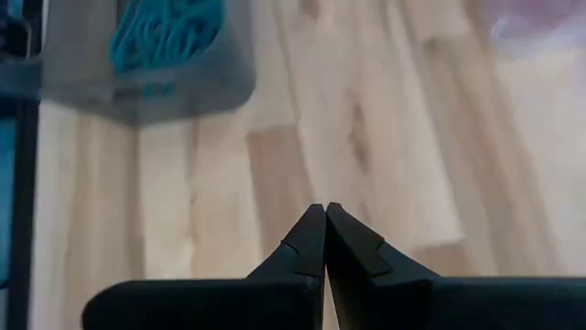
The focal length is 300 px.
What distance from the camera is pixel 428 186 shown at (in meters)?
0.198

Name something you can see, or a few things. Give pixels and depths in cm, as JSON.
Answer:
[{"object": "grey basket", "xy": [150, 55], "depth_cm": 22.2}]

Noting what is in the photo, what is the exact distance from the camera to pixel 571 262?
17.8 centimetres

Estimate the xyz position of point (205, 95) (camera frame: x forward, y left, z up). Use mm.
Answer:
(197, 62, 46)

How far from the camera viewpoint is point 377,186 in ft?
0.663

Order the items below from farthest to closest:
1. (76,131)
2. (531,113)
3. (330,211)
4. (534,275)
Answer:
(76,131)
(531,113)
(534,275)
(330,211)

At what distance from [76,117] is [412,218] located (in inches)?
10.88

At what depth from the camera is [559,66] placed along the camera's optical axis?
0.662 ft

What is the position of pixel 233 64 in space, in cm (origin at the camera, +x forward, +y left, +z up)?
(17.8, 3.9, 6.0)

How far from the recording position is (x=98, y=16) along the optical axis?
261 mm

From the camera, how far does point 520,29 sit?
210mm

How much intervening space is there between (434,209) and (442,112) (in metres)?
0.068

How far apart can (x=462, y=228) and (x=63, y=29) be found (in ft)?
1.173

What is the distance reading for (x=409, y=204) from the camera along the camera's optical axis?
19.7cm

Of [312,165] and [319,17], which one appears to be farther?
[319,17]

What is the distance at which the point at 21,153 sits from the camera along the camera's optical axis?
24.6 centimetres

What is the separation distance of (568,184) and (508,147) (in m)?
0.041
